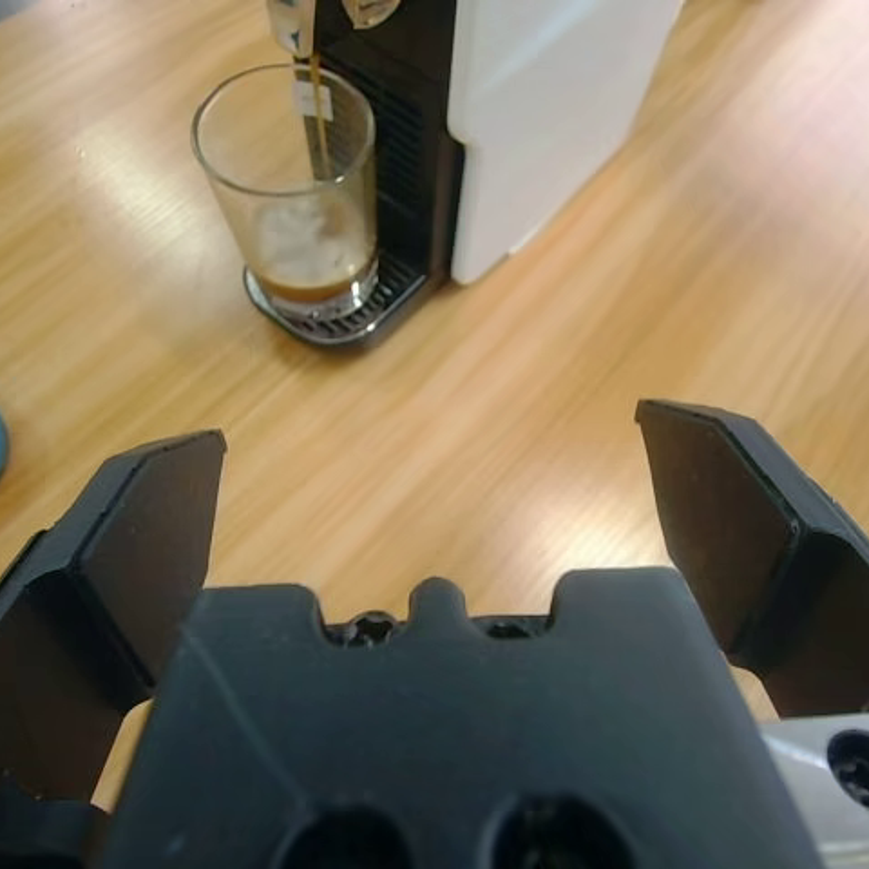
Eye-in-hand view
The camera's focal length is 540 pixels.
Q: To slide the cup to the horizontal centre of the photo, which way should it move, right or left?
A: right
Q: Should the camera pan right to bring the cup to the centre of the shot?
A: no
